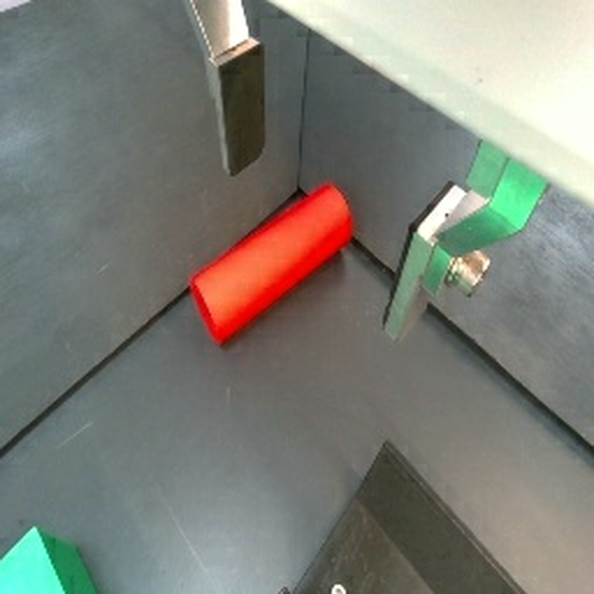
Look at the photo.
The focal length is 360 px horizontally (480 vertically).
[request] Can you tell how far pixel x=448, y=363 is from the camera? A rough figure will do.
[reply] 32 cm
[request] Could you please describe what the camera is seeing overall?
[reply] The camera looks down into the corner of a dark grey bin, where a red cylinder lies on its side against the wall. Two gripper fingers reach in from above, one of them with green parts and a metal bolt. Part of a green object shows at the lower left, and a dark, angular object sits at the bottom edge.
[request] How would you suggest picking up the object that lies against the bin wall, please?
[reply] Approach it gently from above and grip it across its rounded sides, taking care not to bump the nearby walls.
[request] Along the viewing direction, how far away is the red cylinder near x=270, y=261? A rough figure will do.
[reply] 32 cm
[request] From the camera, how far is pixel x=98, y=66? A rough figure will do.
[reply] 30 cm
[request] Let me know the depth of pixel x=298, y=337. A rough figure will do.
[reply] 33 cm
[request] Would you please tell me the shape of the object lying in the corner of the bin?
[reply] A cylinder
